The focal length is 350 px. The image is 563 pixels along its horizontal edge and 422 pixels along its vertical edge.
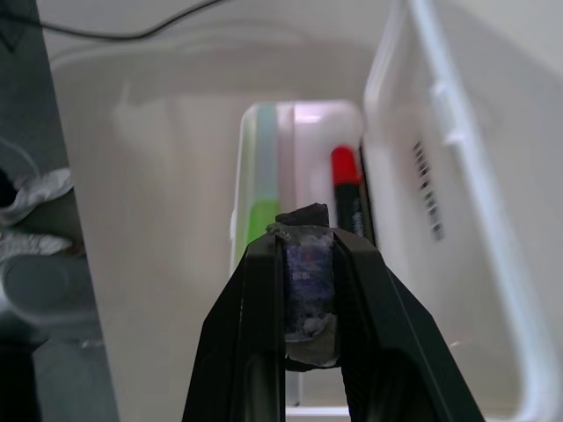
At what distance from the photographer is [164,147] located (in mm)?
265

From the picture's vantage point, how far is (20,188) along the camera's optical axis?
3.121 feet

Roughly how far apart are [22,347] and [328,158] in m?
0.35

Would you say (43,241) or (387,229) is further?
(43,241)

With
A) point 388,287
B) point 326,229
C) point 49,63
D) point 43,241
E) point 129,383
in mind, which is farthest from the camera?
point 43,241

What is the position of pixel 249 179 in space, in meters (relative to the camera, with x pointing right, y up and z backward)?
(-0.018, 0.021, -0.228)

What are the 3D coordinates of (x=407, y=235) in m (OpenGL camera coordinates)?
(0.083, -0.015, -0.219)

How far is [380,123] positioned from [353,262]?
0.694 ft

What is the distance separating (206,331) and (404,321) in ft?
0.12

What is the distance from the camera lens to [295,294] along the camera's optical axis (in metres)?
0.08

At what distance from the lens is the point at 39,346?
0.37 meters

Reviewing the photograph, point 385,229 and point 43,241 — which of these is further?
point 43,241

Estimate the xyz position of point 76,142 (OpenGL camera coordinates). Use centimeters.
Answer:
(-15.8, 5.4, -26.9)

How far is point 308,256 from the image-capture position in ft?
0.28

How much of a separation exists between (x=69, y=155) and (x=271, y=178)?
16.4 cm

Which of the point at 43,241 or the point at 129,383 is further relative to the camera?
the point at 43,241

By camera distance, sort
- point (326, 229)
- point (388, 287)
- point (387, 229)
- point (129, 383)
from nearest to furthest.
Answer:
point (388, 287) → point (326, 229) → point (129, 383) → point (387, 229)

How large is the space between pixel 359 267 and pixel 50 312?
1.189ft

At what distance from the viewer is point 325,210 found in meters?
0.11

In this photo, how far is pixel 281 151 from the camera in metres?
0.25

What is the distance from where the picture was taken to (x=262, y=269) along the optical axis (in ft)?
0.24

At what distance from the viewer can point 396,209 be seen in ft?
0.76

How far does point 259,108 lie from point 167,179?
0.277ft
